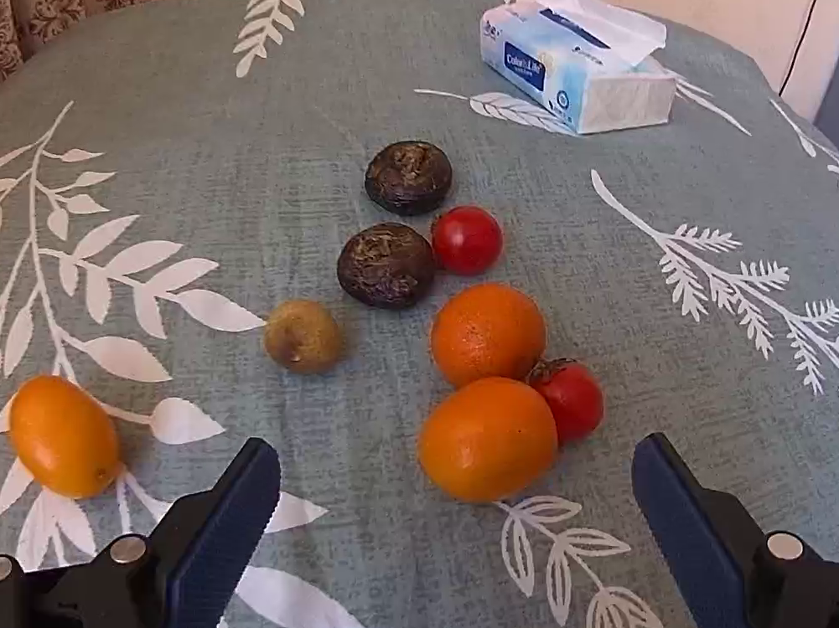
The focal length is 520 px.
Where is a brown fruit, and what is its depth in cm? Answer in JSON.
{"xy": [304, 341], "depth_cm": 16.8}
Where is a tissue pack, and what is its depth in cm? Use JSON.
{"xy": [542, 49], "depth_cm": 30.7}
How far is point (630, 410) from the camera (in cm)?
18.7
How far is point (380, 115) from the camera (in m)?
0.298
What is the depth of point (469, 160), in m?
0.275
